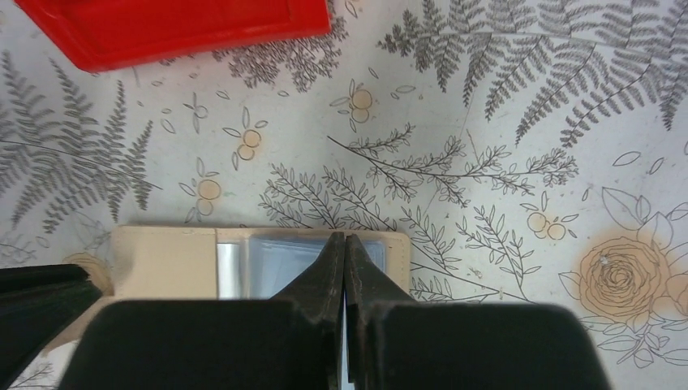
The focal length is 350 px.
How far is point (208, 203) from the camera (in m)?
0.191
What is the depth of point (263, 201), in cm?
18.7
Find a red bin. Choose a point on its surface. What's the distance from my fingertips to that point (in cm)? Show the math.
Where the fingertips would meet: pixel (345, 242), depth ≈ 14.9 cm
Red bin: pixel (178, 28), depth ≈ 14.9 cm
Forward = object depth - fingertip depth = 14.9 - 14.9 = 0.0 cm
Right of the fingertips ≈ -7.1 cm
Down from the fingertips ≈ -9.1 cm
Distance = √(forward² + right² + down²) = √(0.0² + (-7.1)² + (-9.1)²) = 11.5 cm
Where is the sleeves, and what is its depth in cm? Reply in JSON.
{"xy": [268, 260], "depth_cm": 18.6}
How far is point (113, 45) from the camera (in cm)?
15.3
